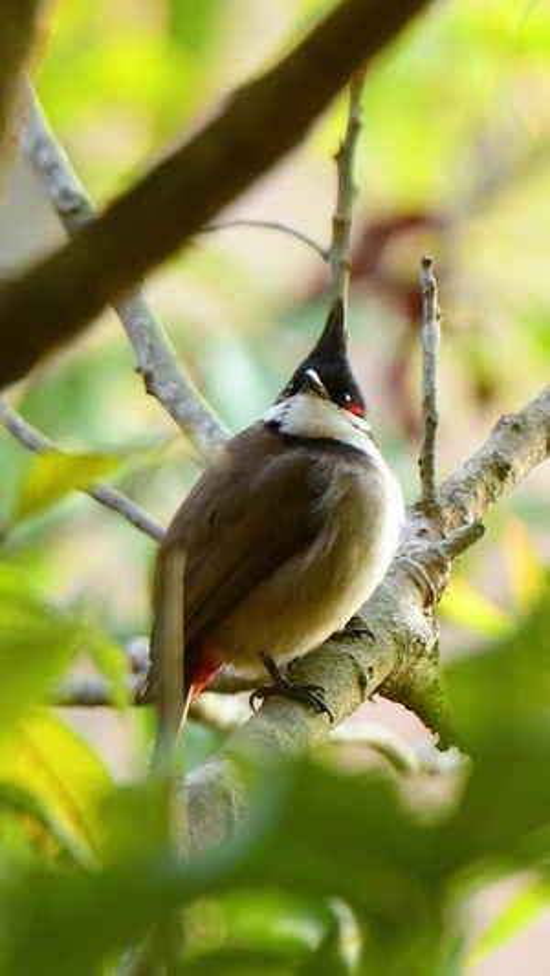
1. Give an estimate of the distance between the bird located at (279, 537) and point (292, 780). Answer in cm.
Approximately 41.1 cm
2. Order the bird located at (279, 537) and point (549, 259) by distance to the camera: which is closest?
The bird located at (279, 537)
3. Please report how much more distance separates the camera from point (270, 530) than from point (292, 780). Answer in cm.
Approximately 41.0 cm
4. Say how far point (270, 530) is from point (549, 259). Answer in cm.
Approximately 22.0 cm
5. Need depth of point (373, 564) from the camera. Answer in cm.
Approximately 68.5 cm
